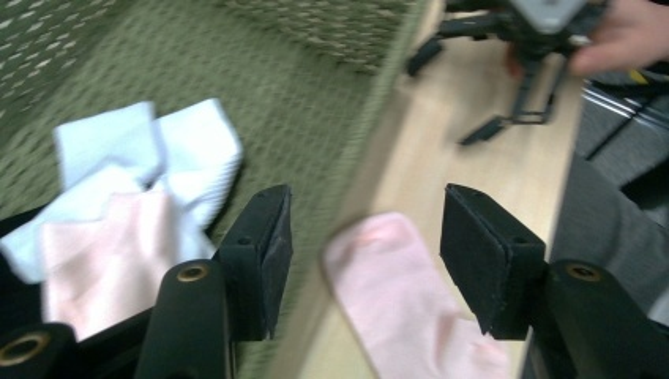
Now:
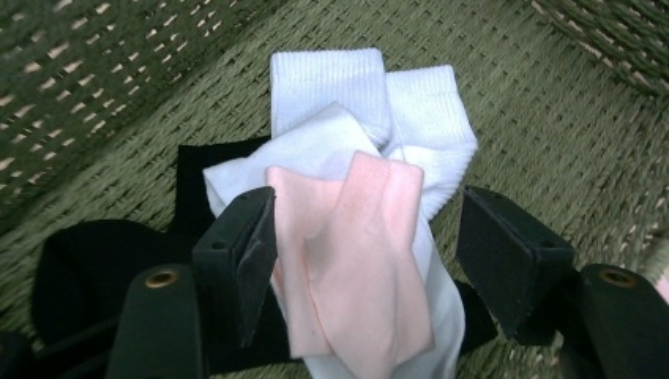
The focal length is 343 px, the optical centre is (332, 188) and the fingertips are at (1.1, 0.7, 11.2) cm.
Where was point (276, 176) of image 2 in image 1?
[47, 229]
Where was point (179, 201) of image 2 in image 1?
out of view
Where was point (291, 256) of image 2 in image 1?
[55, 292]
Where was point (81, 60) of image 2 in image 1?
out of view
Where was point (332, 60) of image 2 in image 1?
[108, 120]
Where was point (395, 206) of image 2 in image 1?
[145, 226]
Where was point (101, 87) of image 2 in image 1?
out of view
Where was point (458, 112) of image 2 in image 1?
[225, 134]
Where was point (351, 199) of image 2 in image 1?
[107, 231]
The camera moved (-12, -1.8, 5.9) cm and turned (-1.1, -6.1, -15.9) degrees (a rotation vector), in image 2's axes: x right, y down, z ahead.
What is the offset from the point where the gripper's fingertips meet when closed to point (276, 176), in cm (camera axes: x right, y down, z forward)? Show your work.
Match in image 1: (47, 229)
Lens distortion: small
With the camera's turn undone = (47, 229) rotated by (1.1, 6.1, 15.9) degrees = (104, 151)
Shift in x = 104 - 276 = -172 px
Pixels from centre = 104 - 332 = -228 px
Depth = (focal length * move right - pixels from centre * move ahead) / shift = (343 * (-12) - (-228) * 5.9) / (-172) = (-4116 - (-1345.2)) / (-172) = -2770.8 / (-172) = 16.1 cm
Right of the camera = (x - centre x) * depth / focal length = (276 - 332) * 16.1 / 343 = -2.6 cm
Down from the camera = (y - centre y) * depth / focal length = (176 - 188) * 16.1 / 343 = -0.6 cm
From the fingertips = (right, down, depth) - fingertips = (-2.6, -0.6, 16.1) - (1.1, 0.7, 11.2) = (-3.7, -1.3, 4.9) cm
If I closed now, would that point be between the fingertips? no
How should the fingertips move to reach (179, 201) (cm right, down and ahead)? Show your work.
Match in image 1: out of view, so can't triangulate
Estimated depth ≈ 18.2 cm
Right of the camera = (x - centre x) * depth / focal length = (179 - 332) * 18.2 / 343 = -8.1 cm
Down from the camera = (y - centre y) * depth / focal length = (201 - 188) * 18.2 / 343 = 0.7 cm
From the fingertips = (right, down, depth) - fingertips = (-8.1, 0.7, 18.2) - (1.1, 0.7, 11.2) = (-9.2, 0.0, 7.0) cm
If I closed now, would that point be between the fingertips? no
